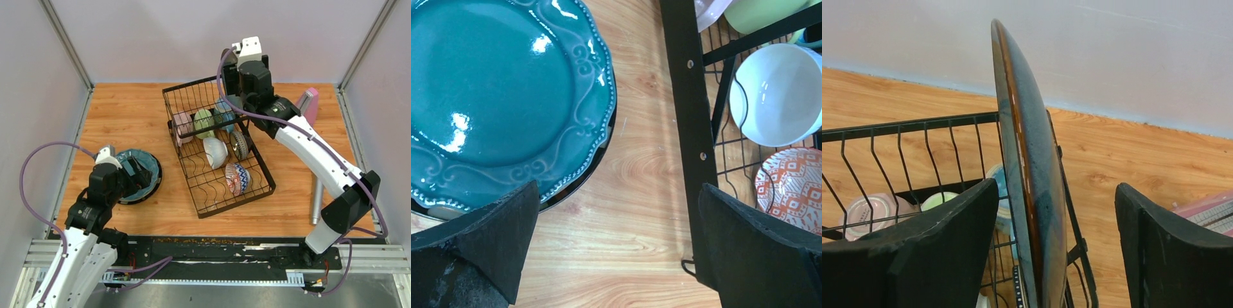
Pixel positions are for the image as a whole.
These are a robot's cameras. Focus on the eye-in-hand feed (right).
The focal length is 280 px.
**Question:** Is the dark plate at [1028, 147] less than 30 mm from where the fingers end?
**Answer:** no

